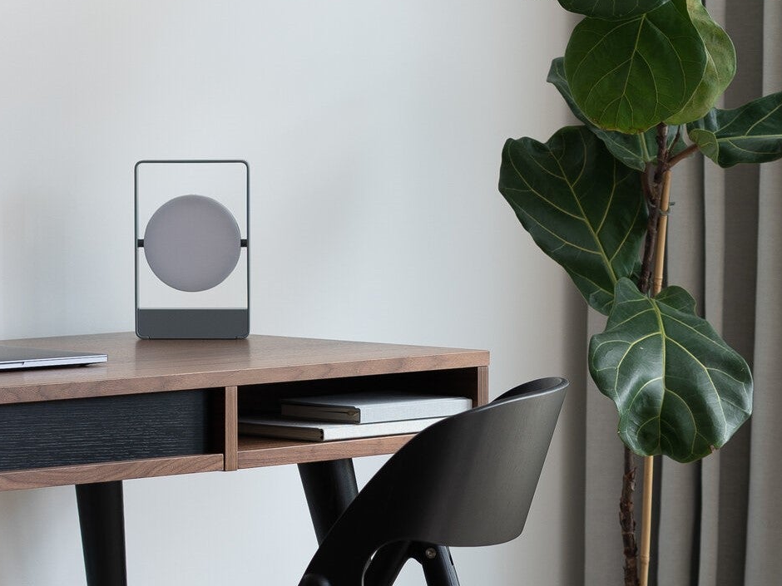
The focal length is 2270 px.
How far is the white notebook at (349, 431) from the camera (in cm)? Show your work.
Endpoints: (237, 429), (426, 428)
Actual size ~ 22.1 cm
Size in the image = sqrt((426 - 237)**2 + (429 - 428)**2) = 189 px
Distance from the camera = focal length * actual size / size in the image = 2270 * 22.1 / 189 = 265.4 cm
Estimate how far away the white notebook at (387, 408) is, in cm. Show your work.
Endpoints: (281, 410), (472, 402)
Actual size ~ 22.8 cm
Size in the image = sqrt((472 - 281)**2 + (410 - 402)**2) = 191 px
Distance from the camera = focal length * actual size / size in the image = 2270 * 22.8 / 191 = 271.0 cm
